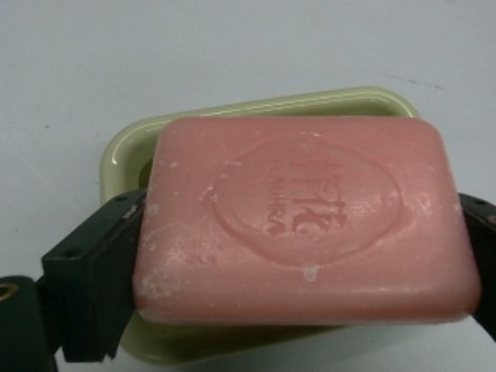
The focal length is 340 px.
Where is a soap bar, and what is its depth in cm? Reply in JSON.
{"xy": [304, 230], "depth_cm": 7.3}
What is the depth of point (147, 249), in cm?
7.3
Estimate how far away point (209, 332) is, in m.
0.120
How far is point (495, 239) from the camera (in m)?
0.071
